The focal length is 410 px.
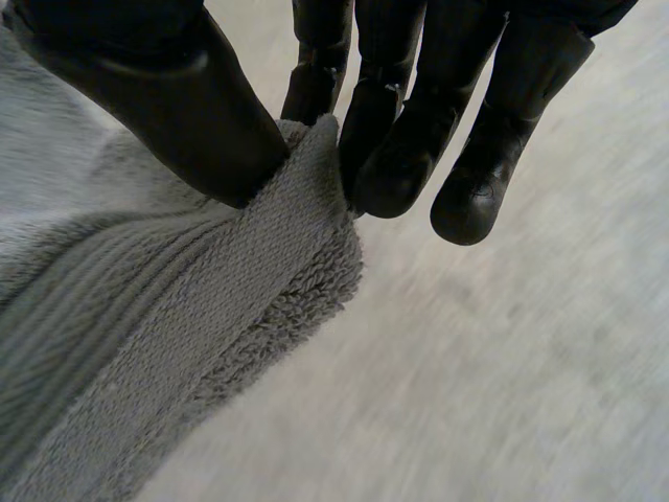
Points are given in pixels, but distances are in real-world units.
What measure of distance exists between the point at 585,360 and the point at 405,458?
0.824 feet

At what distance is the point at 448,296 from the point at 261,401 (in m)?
0.269

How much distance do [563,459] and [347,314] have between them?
30.4cm

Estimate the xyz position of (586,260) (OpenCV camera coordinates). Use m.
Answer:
(0.330, 0.017, 0.526)

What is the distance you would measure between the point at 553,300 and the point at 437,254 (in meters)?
0.155

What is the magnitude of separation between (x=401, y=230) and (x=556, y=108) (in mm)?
284

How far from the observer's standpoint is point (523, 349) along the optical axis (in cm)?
50.6

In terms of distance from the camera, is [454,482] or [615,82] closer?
[454,482]

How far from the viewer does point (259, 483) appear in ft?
1.604

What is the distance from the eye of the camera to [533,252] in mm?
532

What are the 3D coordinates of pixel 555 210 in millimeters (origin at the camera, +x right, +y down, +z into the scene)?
(298, -49, 543)

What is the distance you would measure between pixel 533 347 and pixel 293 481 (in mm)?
334

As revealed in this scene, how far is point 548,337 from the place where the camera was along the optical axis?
0.508 meters

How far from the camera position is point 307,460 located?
49.2 cm

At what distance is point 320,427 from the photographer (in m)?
0.500

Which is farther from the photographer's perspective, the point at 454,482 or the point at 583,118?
the point at 583,118

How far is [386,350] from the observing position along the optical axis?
515 millimetres

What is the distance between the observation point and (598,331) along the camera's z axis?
1.663ft

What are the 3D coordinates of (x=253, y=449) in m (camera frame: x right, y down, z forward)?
(-0.094, 0.245, 0.498)

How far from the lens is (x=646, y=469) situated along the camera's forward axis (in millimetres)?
471
